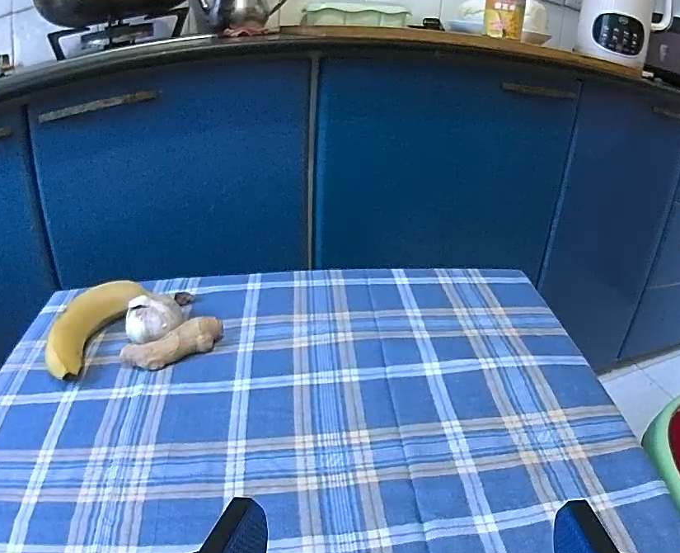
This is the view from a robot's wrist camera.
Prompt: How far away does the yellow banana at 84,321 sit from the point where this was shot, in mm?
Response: 439 mm.

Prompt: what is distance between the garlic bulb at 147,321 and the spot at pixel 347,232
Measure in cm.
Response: They're about 40.6 cm apart.

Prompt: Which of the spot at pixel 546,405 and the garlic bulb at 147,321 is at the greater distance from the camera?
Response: The garlic bulb at 147,321, I'd say.

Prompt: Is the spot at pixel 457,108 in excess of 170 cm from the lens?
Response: no

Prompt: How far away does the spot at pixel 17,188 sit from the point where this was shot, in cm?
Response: Its depth is about 56.9 cm.

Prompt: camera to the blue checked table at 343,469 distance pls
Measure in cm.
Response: I'd estimate 31.6 cm.

